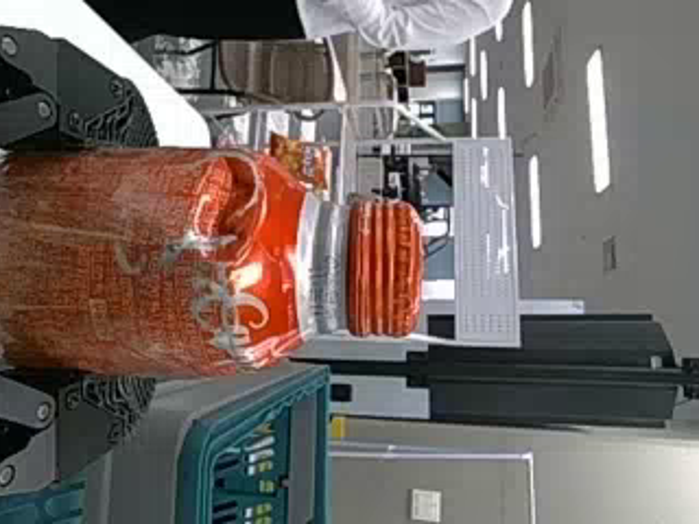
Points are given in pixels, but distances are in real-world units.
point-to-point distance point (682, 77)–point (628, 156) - 76 cm
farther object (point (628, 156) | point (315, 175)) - point (628, 156)
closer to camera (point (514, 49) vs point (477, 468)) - point (477, 468)
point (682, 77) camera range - 324 cm
